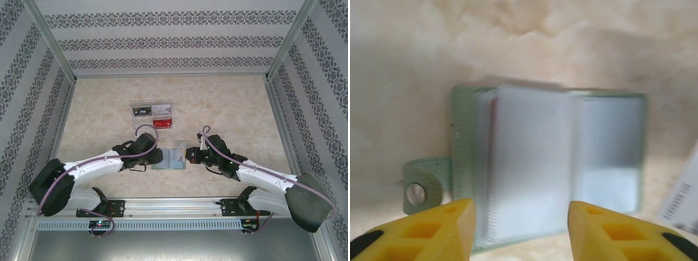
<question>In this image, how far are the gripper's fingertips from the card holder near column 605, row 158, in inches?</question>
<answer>3.9 inches</answer>
